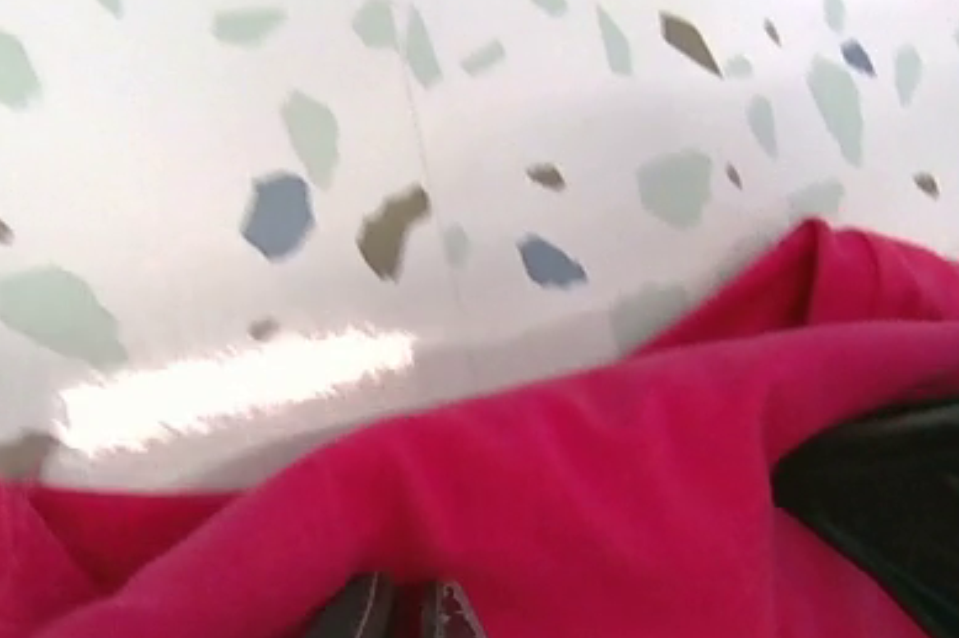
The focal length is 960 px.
<question>Distance from the jaw tips to the cloth at pixel [595, 503] along the approach axis? A rough figure will do. Tell me briefly.</question>
<answer>Around 2 centimetres forward.</answer>
<question>In this wrist-cam shot, is the cloth at pixel [595, 503] on the left or the right side of the fingers? Tell me briefly.</question>
<answer>The answer is right.</answer>
